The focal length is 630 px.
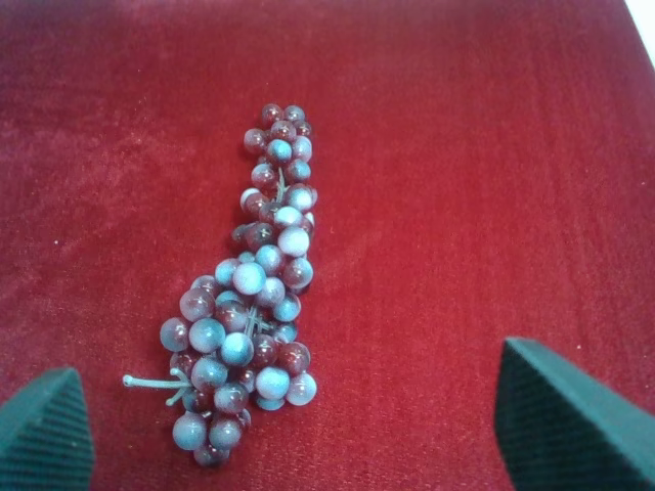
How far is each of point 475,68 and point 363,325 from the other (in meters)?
0.259

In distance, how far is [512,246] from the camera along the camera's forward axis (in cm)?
42.6

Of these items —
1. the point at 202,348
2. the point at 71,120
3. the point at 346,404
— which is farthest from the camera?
the point at 71,120

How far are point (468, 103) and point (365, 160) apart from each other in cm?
10.2

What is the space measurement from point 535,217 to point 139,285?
272 mm

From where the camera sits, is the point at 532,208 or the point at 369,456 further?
the point at 532,208

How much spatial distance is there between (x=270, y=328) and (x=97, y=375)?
0.106 m

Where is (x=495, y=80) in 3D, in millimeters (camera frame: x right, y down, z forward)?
(132, -145, 516)

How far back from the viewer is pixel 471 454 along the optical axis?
350 mm

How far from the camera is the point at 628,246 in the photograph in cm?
42.7

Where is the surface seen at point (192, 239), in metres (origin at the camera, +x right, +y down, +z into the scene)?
(-0.096, -0.013, 0.428)

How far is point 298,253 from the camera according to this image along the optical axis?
0.358 meters

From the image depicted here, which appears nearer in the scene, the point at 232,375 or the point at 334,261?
the point at 232,375

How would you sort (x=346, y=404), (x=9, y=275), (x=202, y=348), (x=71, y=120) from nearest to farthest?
1. (x=202, y=348)
2. (x=346, y=404)
3. (x=9, y=275)
4. (x=71, y=120)

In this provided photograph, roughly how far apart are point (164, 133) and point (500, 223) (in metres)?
0.259

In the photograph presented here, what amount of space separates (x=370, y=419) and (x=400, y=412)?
18 millimetres

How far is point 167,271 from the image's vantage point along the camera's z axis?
16.29 inches

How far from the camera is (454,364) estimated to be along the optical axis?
378 mm

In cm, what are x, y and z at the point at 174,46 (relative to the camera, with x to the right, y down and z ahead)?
(-13.5, -18.0, 53.7)

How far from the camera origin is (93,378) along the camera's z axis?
1.225 feet

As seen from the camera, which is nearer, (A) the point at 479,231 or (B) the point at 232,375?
(B) the point at 232,375

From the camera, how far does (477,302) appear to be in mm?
401

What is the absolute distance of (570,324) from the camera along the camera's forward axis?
39.3 centimetres
